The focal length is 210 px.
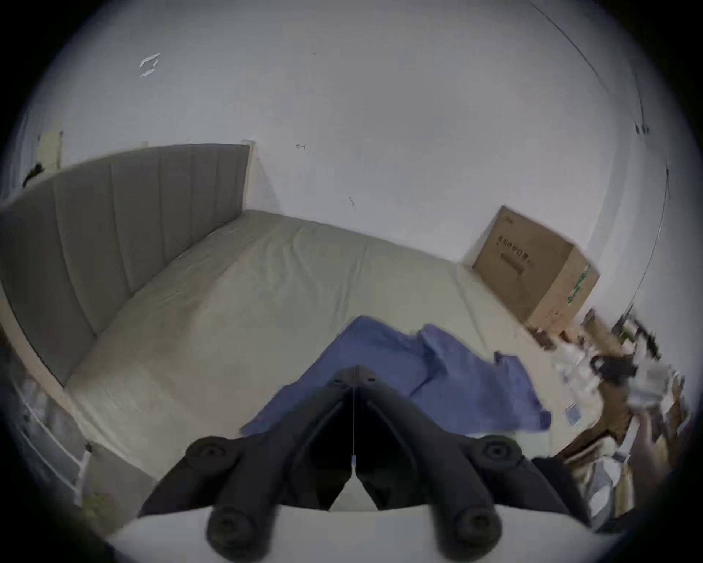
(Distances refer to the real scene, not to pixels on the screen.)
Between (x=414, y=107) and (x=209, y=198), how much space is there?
105.3cm

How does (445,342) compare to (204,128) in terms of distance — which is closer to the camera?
(445,342)

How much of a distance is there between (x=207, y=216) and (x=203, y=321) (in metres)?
0.50

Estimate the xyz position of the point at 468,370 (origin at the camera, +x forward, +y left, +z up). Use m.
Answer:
(0.477, -0.318, -0.239)

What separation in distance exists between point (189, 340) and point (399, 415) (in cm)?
44.9

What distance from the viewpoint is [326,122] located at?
84.1cm

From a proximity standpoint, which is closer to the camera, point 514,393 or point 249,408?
point 249,408

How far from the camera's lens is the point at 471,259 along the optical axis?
1286 mm

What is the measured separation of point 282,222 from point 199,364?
833mm

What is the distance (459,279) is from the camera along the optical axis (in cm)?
102.8

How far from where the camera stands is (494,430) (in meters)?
0.33

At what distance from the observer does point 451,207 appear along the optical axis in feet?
3.58

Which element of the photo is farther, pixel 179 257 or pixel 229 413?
pixel 179 257

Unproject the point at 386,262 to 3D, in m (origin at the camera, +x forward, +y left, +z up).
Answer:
(0.919, -0.153, 0.091)

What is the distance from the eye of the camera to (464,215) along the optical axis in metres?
1.11

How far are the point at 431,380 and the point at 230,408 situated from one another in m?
0.42

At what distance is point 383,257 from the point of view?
0.96m

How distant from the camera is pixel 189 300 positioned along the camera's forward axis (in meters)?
0.41

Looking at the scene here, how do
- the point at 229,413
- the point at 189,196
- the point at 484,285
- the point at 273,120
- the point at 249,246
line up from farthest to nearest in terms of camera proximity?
1. the point at 484,285
2. the point at 273,120
3. the point at 249,246
4. the point at 189,196
5. the point at 229,413

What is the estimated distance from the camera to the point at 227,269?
0.56 m

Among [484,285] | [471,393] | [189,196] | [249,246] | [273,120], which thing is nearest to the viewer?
[471,393]

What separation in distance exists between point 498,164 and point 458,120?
1.203ft

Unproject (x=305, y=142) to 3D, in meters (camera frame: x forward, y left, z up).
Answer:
(0.897, 0.239, 0.717)
